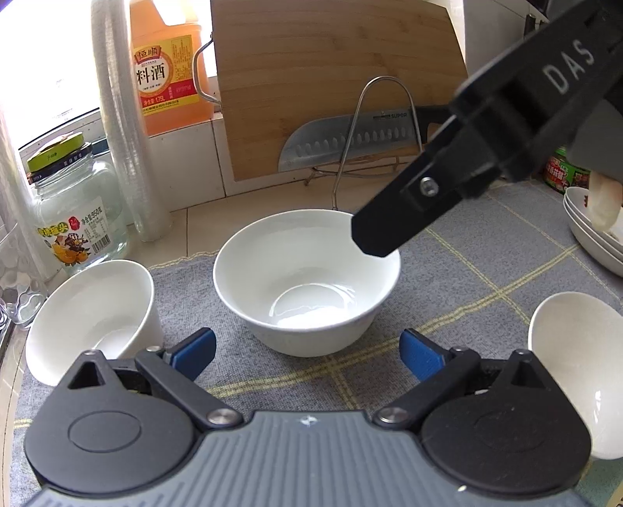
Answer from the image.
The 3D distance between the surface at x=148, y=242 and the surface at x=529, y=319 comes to 0.387 m.
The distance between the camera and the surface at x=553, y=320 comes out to 0.127 m.
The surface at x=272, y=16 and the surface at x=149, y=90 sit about 0.167 m from each other.
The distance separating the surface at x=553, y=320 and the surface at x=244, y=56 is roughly 0.348 m.
